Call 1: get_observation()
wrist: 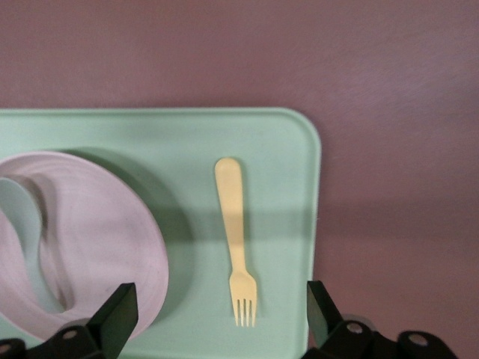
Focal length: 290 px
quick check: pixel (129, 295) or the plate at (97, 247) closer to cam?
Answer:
Pixel (129, 295).
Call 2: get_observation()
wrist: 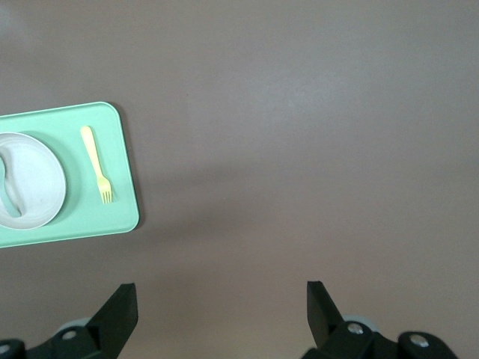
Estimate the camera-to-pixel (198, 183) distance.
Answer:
58.6 centimeters.
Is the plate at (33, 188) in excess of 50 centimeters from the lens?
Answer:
Yes.
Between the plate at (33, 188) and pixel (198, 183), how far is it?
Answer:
34.0 centimeters.
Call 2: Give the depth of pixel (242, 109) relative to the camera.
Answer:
56.0 centimeters.
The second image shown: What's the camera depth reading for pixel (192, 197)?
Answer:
59.1 centimeters.
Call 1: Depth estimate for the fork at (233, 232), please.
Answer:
25.9 centimeters.
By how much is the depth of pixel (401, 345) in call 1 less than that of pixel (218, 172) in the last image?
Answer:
48.6 centimeters.
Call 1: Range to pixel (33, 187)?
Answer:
26.7 centimeters.
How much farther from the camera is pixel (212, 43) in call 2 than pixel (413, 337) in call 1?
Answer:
44.4 centimeters.
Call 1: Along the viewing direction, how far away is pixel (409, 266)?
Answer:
25.6 centimeters.
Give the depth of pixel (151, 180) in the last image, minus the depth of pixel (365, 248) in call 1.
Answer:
33.1 centimeters.
